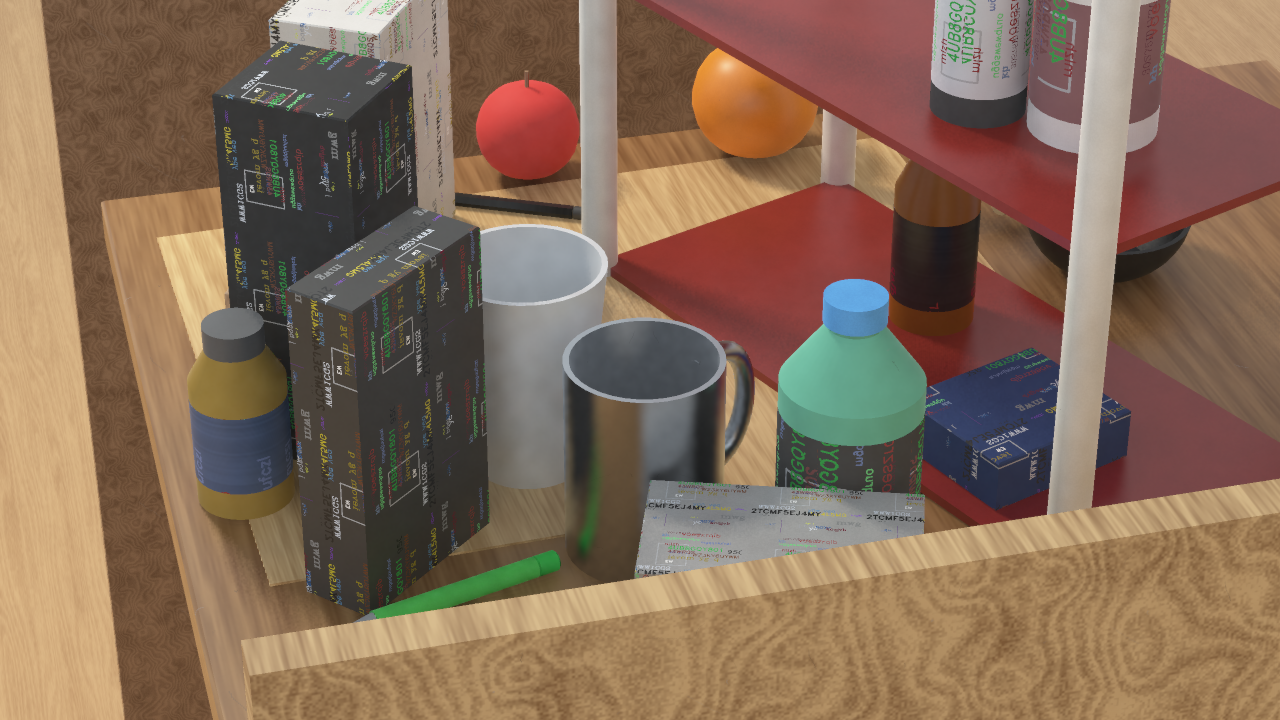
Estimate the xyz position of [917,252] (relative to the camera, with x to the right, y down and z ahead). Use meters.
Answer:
(0.147, -0.057, 1.546)

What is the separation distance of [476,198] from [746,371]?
1.103 ft

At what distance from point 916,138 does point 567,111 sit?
37.7 cm

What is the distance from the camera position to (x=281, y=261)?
1.414 metres

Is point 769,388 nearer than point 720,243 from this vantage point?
Yes

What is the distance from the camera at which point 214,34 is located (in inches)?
77.60

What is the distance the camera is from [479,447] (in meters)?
1.397

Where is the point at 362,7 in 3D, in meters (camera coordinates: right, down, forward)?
(-0.149, -0.189, 1.565)

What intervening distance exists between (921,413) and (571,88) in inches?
30.42

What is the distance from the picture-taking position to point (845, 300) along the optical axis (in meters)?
1.322

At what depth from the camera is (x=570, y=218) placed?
5.549ft

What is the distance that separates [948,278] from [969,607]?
54.6 centimetres

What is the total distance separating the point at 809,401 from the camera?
1327 mm

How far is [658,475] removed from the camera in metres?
1.348

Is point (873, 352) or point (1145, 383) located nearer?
point (873, 352)

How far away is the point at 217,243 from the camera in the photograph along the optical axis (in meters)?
1.668
